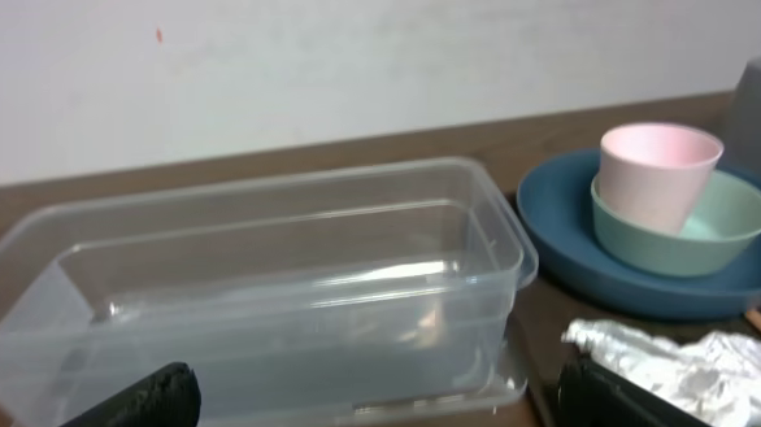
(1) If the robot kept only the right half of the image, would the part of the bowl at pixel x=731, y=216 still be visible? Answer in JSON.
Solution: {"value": "yes"}
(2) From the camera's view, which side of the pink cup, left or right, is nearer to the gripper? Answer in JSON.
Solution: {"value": "left"}
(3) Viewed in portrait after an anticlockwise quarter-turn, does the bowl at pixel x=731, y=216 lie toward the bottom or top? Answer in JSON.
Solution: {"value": "top"}
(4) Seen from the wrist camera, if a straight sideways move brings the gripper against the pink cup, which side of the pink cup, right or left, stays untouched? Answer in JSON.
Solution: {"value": "right"}
